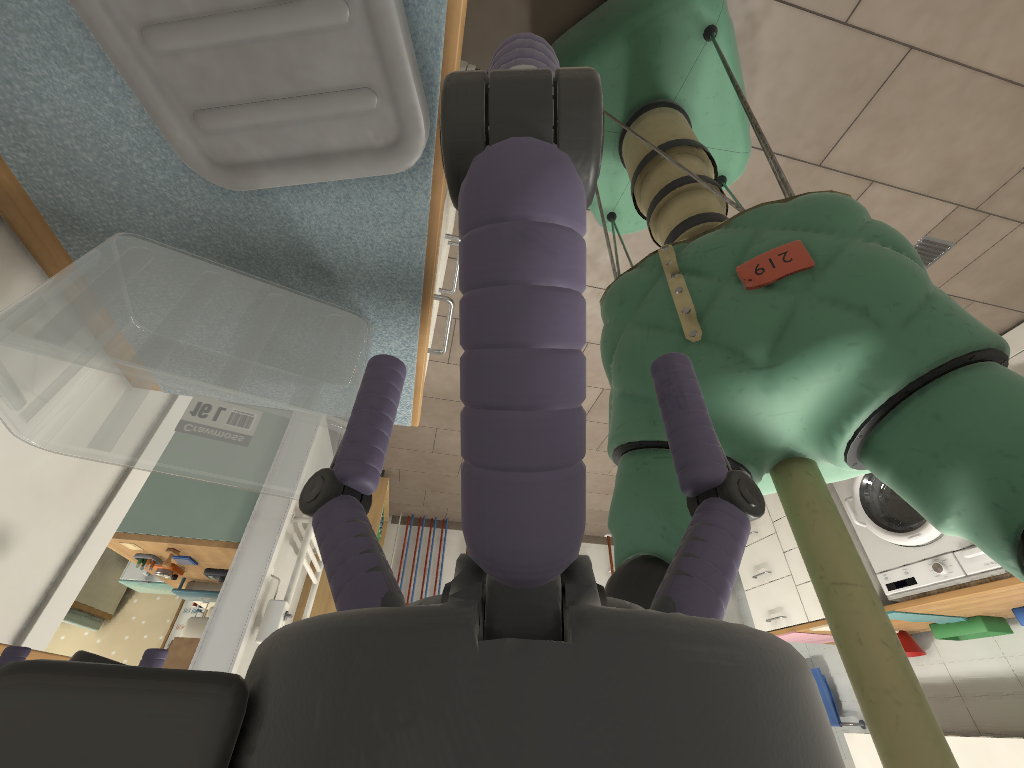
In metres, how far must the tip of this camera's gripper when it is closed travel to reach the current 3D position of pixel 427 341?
0.595

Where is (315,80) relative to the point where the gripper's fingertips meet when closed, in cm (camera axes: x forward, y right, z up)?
(26.4, -18.6, 25.5)

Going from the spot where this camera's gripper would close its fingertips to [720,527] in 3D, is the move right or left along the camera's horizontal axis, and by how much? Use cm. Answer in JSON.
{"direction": "right", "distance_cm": 4.8}

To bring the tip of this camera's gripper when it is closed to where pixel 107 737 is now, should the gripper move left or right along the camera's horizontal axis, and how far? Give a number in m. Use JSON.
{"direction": "left", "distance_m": 0.039}

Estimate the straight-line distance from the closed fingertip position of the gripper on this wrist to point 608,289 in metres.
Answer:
0.536

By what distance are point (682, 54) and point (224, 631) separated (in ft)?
7.503

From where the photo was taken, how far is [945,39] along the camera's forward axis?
1059mm

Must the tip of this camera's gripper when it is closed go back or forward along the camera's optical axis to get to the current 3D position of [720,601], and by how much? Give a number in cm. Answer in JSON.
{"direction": "back", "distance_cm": 3.8}

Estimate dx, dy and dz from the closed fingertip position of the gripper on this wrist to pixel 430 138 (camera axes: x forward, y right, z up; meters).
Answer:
(0.320, -0.090, 0.233)

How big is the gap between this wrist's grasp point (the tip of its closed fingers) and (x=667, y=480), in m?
0.402

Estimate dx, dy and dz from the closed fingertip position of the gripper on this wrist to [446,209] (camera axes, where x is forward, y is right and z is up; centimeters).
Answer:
(59.7, -11.6, 27.2)

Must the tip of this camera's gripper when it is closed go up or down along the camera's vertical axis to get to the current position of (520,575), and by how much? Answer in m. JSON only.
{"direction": "down", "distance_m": 0.045}

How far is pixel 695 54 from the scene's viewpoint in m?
0.932

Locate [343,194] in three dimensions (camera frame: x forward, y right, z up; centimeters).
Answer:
(50.0, -19.7, 22.2)

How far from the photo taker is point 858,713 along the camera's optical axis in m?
2.716

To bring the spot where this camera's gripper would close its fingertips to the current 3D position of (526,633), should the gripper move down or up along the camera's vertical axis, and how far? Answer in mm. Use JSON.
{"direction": "down", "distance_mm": 51}

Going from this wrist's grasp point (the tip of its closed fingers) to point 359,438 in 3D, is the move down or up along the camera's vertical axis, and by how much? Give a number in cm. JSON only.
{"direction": "down", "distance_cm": 4.2}

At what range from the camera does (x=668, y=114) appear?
958 mm

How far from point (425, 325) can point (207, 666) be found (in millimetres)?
1684

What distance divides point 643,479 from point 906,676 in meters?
0.271
